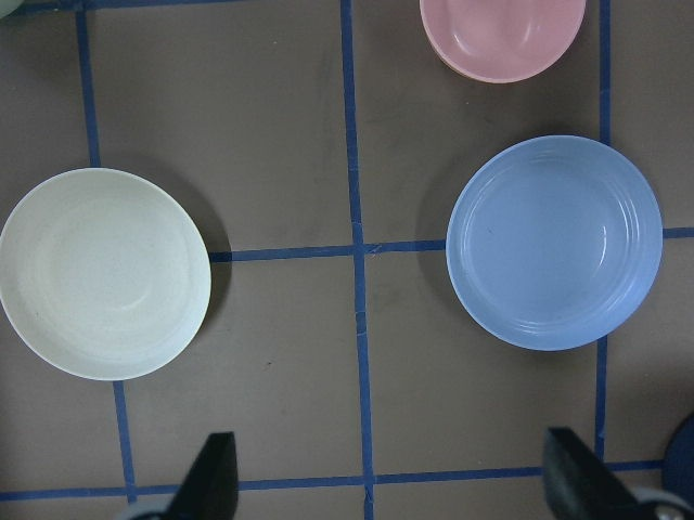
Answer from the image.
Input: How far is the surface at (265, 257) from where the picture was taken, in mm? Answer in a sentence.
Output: The distance from the camera to the surface at (265, 257) is 490mm.
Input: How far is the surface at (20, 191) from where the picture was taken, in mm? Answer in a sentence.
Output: The distance from the camera to the surface at (20, 191) is 484mm.
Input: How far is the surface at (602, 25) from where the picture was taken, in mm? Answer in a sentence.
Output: The distance from the camera to the surface at (602, 25) is 463mm.
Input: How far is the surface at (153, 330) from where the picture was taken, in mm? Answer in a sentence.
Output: The distance from the camera to the surface at (153, 330) is 489mm.
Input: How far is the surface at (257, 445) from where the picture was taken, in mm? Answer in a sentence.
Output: The distance from the camera to the surface at (257, 445) is 514mm.
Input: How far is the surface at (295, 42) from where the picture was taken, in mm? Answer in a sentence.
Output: The distance from the camera to the surface at (295, 42) is 464mm.
